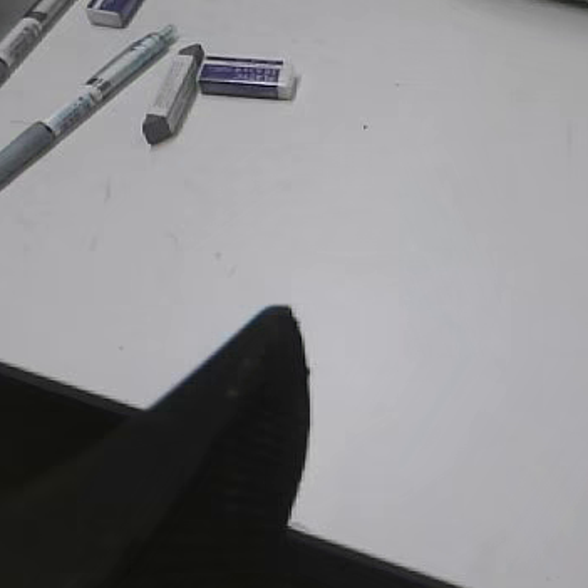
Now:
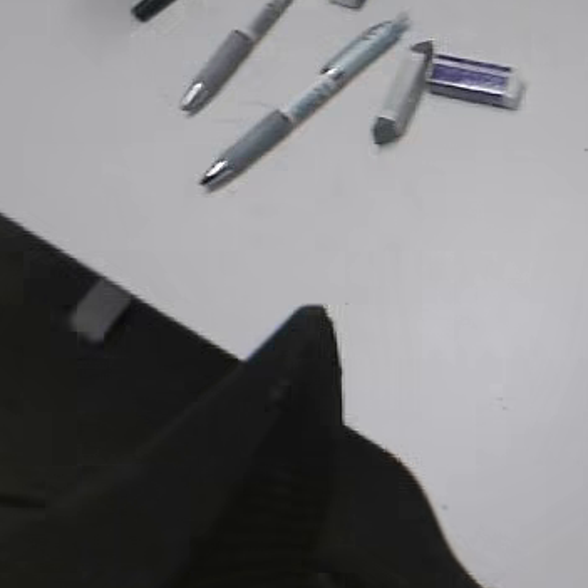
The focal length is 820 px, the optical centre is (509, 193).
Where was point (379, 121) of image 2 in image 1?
[148, 118]
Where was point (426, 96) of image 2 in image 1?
[199, 96]
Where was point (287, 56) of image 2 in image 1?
[48, 75]
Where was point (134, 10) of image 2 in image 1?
out of view
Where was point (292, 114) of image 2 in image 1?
[55, 125]
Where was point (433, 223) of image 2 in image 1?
[214, 208]
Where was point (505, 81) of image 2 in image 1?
[277, 73]
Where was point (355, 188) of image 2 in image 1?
[130, 186]
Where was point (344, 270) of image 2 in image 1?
[122, 262]
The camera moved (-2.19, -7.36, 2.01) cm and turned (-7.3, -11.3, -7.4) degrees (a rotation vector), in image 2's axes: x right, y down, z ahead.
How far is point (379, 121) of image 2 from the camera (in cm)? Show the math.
In image 1: (148, 118)
Lens distortion: small
Corrected for the turn = (148, 118) rotated by (7.3, 11.3, 7.4) degrees = (340, -15)
Shift in y = -15 - 121 = -136 px
Pixels from centre = -15 - 193 = -208 px
Depth = (focal length · move down - pixels from centre · move ahead) / shift = (820 · (-7.36) - (-208) · 2.01) / (-136) = (-6035.2 - (-418.08)) / (-136) = -5617.12 / (-136) = 41.3 cm
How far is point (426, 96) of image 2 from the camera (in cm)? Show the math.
In image 1: (199, 96)
Lens distortion: small
Corrected for the turn = (199, 96) rotated by (7.3, 11.3, 7.4) degrees = (388, -33)
Shift in y = -33 - 96 = -129 px
Pixels from centre = -33 - 193 = -226 px
Depth = (focal length · move down - pixels from centre · move ahead) / shift = (820 · (-7.36) - (-226) · 2.01) / (-129) = (-6035.2 - (-454.26)) / (-129) = -5580.94 / (-129) = 43.3 cm
